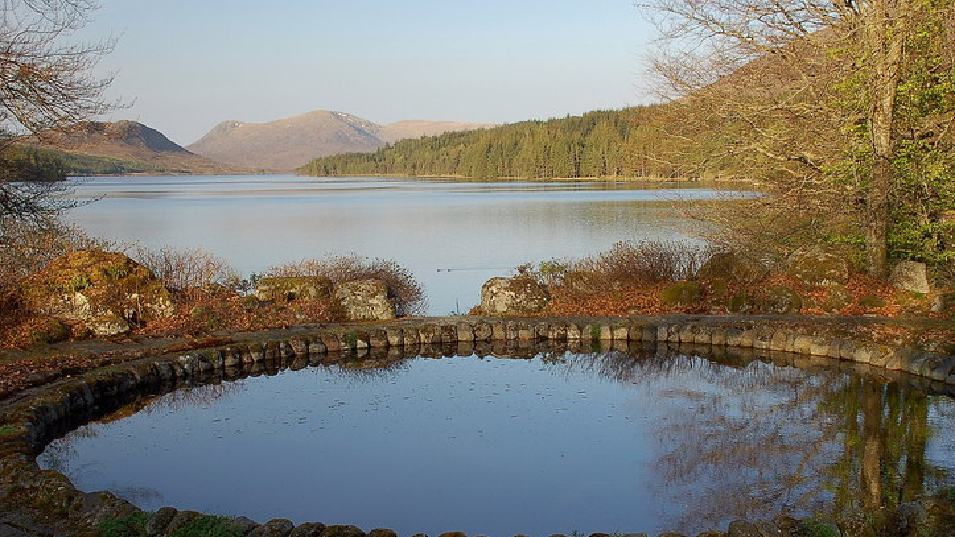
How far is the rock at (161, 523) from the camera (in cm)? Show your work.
Edges: (169, 506), (149, 536)
Actual span ≈ 24.0 cm
Span in the image = √((169 − 149)² + (536 − 506)²) = 36 px
Focal length ≈ 800 px
Distance = focal length × actual span ÷ span in the image = 800 × 24.0 ÷ 36 = 533.3 cm
